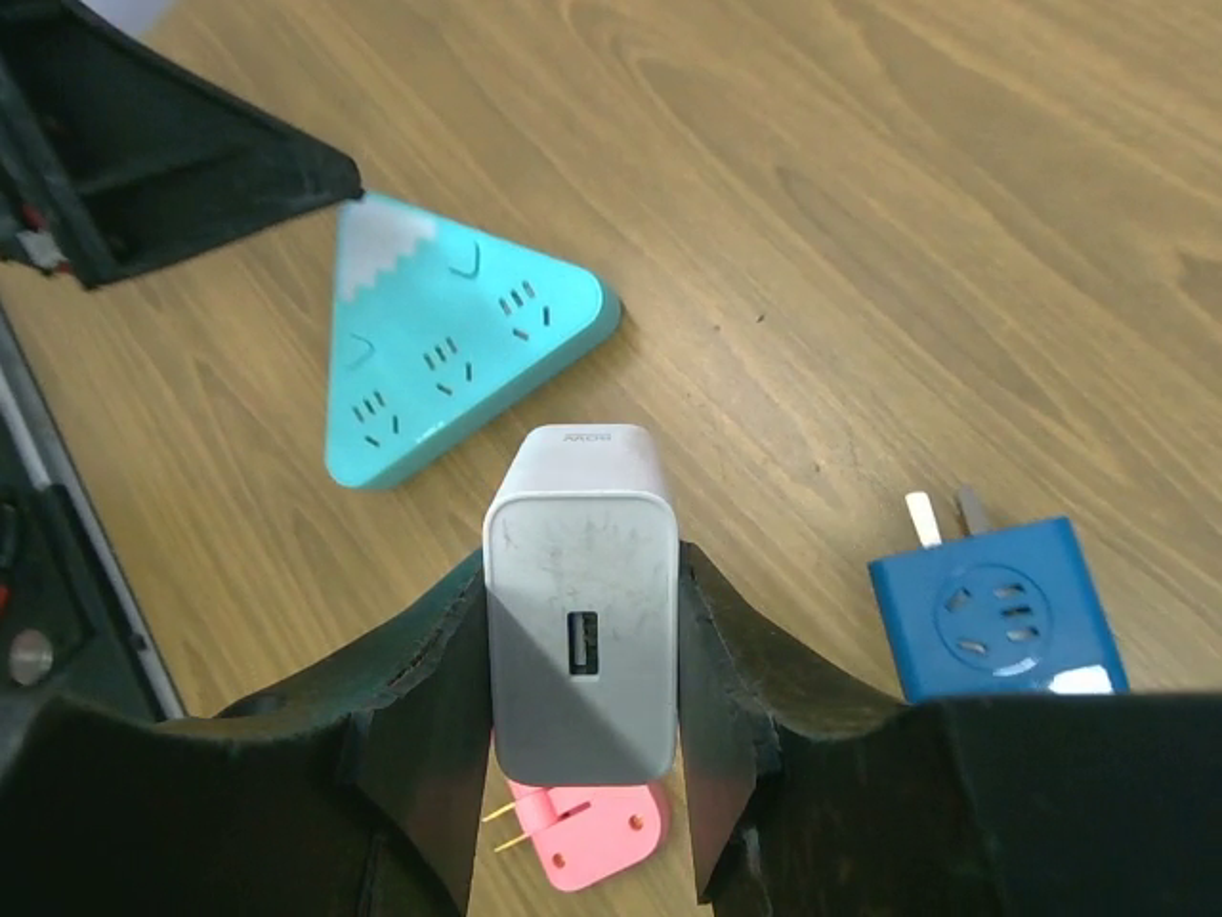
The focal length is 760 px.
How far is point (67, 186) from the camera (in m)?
0.190
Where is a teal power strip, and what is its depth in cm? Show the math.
Pixel: (455, 319)
Endpoints: (334, 338), (583, 353)
Span in pixels = √((583 − 334)² + (353 − 338)²) = 249 px
Actual span ≈ 11.6 cm
Depth = focal length × actual span ÷ span in pixels = 760 × 11.6 ÷ 249 = 35.4 cm
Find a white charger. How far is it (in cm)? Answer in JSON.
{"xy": [579, 524], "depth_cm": 12.0}
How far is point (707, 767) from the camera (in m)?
0.100
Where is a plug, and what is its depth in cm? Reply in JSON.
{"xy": [990, 612], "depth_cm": 22.0}
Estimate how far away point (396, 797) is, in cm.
7.5
